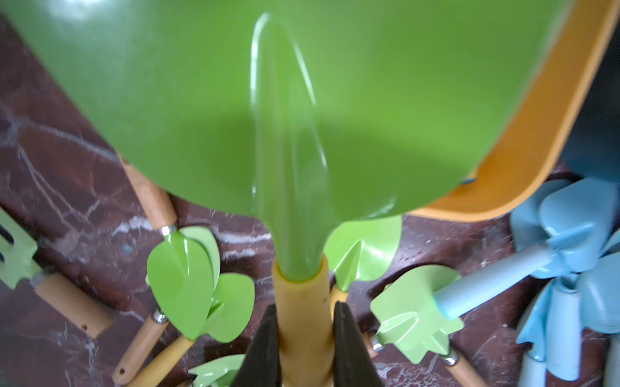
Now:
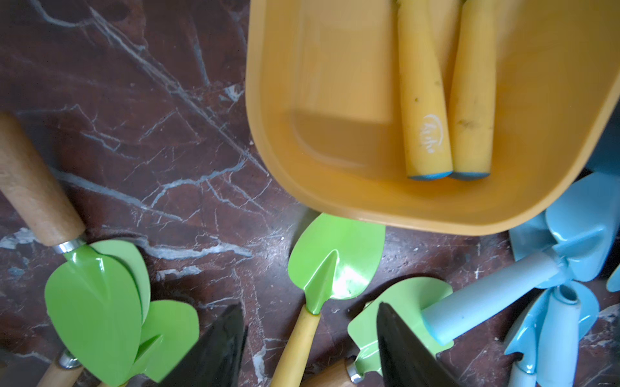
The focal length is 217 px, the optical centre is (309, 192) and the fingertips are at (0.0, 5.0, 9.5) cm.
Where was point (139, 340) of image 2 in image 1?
[210, 303]
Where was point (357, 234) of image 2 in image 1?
[379, 227]
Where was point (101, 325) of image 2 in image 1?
[183, 291]
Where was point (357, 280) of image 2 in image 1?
[378, 265]
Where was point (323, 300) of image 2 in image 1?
[350, 280]
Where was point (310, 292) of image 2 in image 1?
[339, 273]
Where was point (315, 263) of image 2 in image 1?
[344, 250]
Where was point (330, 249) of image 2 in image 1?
[357, 239]
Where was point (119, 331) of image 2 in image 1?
[196, 296]
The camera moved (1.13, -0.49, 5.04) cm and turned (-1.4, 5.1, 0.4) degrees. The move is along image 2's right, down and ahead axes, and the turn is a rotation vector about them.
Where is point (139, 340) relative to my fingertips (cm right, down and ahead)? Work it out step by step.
Same point in image 1: (210, 303)
Lens distortion: small
Without the rotation = (210, 303) rotated by (1.4, -5.1, -0.4) degrees = (188, 302)
Disparity in x = 188 - 139 = 49 px
Pixels from centre = 188 - 309 = -121 px
Depth = (focal length × move right - pixels from centre × move ahead) / disparity = (217 × 1.13 - (-121) × 5.04) / 49 = (245.21 - (-609.84)) / 49 = 855.05 / 49 = 17.4 cm
Right of the camera ≈ -13.7 cm
Down from the camera ≈ 11.1 cm
From the fingertips = (right, down, depth) - fingertips = (-13.7, 11.1, 17.4) - (0.0, 5.0, 9.5) = (-13.7, 6.1, 7.9) cm
Would the fingertips close on that exact spot? no
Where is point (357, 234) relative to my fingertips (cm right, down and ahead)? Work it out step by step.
Same point in image 1: (379, 227)
Lens distortion: small
Without the rotation = (379, 227) rotated by (1.4, -5.1, -0.4) degrees = (358, 220)
Disparity in y = 220 - 234 = -14 px
Pixels from centre = 220 - 192 = 28 px
Depth = (focal length × move down - pixels from centre × move ahead) / disparity = (217 × (-0.49) - 28 × 5.04) / (-14) = (-106.33 - 141.12) / (-14) = -247.45 / (-14) = 17.7 cm
Right of the camera ≈ 3.9 cm
Down from the camera ≈ 3.2 cm
From the fingertips = (right, down, depth) - fingertips = (3.9, 3.2, 17.7) - (0.0, 5.0, 9.5) = (3.9, -1.8, 8.2) cm
Would the fingertips close on that exact spot? no
